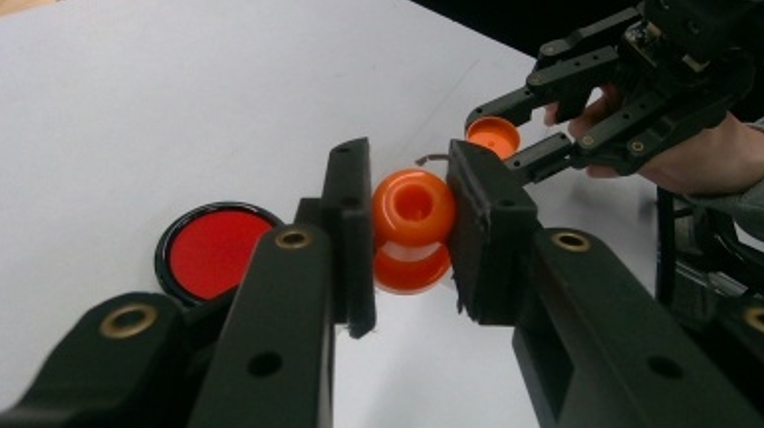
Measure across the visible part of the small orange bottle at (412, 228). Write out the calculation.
True size ≈ 3.0 cm
Opposite edges: (412, 169), (412, 292)
Size in the image = 292 − 169 = 123 px
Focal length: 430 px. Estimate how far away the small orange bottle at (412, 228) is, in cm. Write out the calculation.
Distance from the camera = focal length × true size ÷ size in the image = 430 × 3.0 ÷ 123 = 10.5 cm
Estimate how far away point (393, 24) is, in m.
0.453
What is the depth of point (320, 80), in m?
0.355
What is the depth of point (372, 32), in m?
0.430
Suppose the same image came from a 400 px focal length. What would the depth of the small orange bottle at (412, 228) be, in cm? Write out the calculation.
Distance from the camera = focal length × true size ÷ size in the image = 400 × 3.0 ÷ 123 = 9.8 cm
